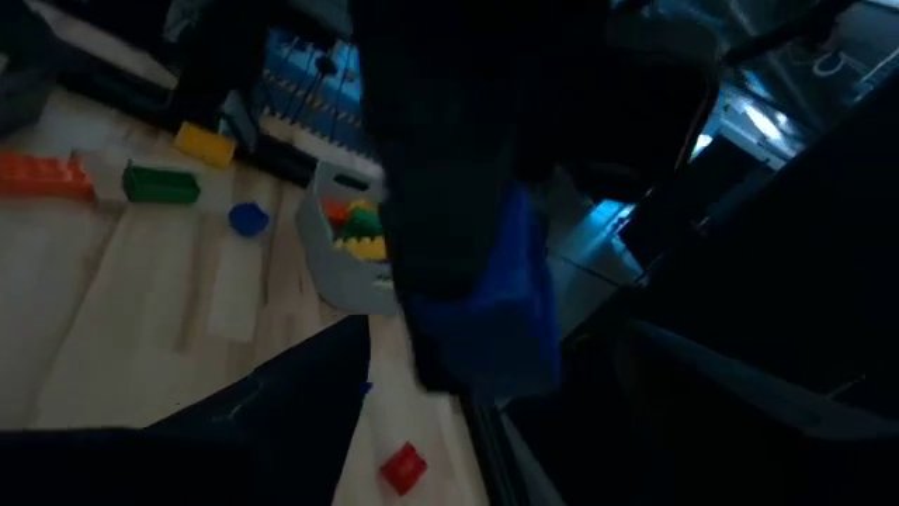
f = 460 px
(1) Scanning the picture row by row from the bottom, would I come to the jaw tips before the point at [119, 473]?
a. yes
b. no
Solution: b
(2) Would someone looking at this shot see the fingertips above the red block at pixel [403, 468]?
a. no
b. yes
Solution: b
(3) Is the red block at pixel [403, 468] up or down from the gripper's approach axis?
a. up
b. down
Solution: b
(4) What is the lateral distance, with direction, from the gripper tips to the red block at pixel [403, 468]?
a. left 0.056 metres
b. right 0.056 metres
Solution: a
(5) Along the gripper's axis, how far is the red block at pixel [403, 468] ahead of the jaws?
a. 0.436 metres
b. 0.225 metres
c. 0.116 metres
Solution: b
